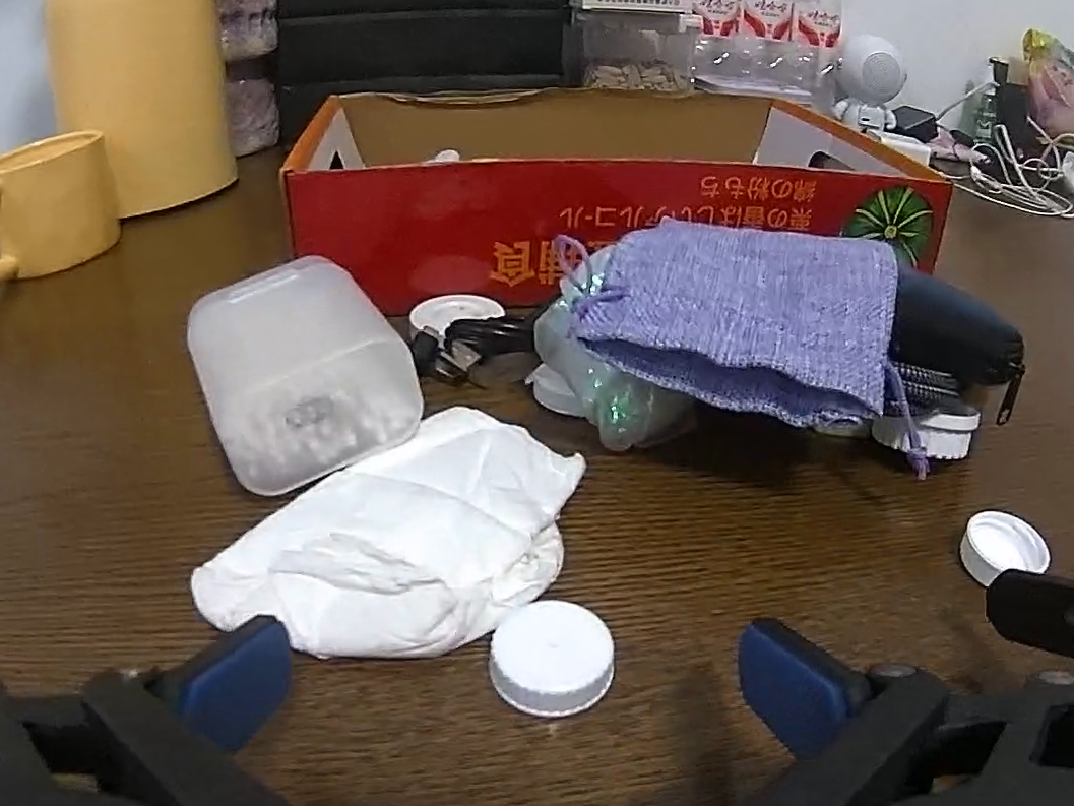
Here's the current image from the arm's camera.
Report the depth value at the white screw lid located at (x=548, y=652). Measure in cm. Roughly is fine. 17 centimetres
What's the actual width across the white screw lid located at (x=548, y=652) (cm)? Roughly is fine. 3 centimetres
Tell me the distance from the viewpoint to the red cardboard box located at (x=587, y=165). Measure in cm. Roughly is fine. 30 centimetres
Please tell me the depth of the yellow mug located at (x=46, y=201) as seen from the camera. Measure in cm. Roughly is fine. 39 centimetres
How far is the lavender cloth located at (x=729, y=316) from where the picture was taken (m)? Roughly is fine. 0.22 metres
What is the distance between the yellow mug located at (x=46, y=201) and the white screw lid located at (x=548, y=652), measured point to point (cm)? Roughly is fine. 42 centimetres
